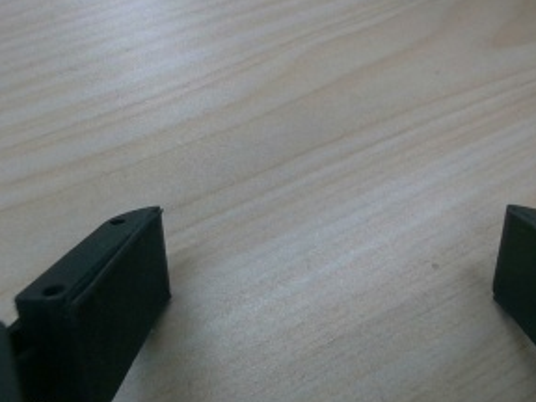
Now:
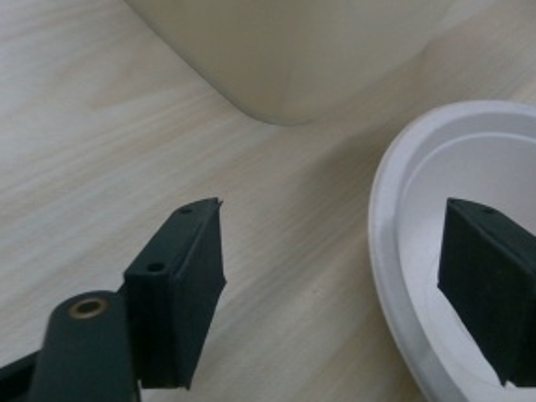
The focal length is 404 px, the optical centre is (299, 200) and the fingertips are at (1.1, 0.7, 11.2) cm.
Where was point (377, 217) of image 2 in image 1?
out of view
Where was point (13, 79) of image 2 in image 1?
[411, 11]
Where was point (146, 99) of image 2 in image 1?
out of view
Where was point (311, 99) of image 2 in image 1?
out of view
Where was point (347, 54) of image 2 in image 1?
out of view
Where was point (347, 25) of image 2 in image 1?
out of view
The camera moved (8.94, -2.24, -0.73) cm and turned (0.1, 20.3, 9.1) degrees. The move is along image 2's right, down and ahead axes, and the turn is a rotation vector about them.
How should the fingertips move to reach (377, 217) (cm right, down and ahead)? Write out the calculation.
Match in image 1: out of view, so can't triangulate
Depth by eye: about 12.3 cm
Right of the camera = (x - centre x) * depth / focal length = (377 - 299) * 12.3 / 404 = 2.4 cm
Down from the camera = (y - centre y) * depth / focal length = (217 - 200) * 12.3 / 404 = 0.5 cm
From the fingertips = (right, down, depth) - fingertips = (2.4, 0.5, 12.3) - (1.1, 0.7, 11.2) = (1.3, -0.2, 1.1) cm
Between the fingers? maybe
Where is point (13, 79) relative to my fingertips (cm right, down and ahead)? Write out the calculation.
Match in image 1: (411, 11)
Lens distortion: small
Corrected for the turn = (411, 11) rotated by (-0.1, -20.3, -9.1) degrees = (235, 12)
Shift in x = 235 - 13 = 222 px
Pixels from centre = 235 - 299 = -64 px
Depth = (focal length * move right - pixels from centre * move ahead) / shift = (404 * 8.94 - (-64) * (-0.73)) / 222 = (3611.76 - 46.72) / 222 = 3565.04 / 222 = 16.1 cm
Right of the camera = (x - centre x) * depth / focal length = (13 - 299) * 16.1 / 404 = -11.4 cm
Down from the camera = (y - centre y) * depth / focal length = (79 - 200) * 16.1 / 404 = -4.8 cm
From the fingertips = (right, down, depth) - fingertips = (-11.4, -4.8, 16.1) - (1.1, 0.7, 11.2) = (-12.5, -5.5, 4.9) cm
Between the fingers? no
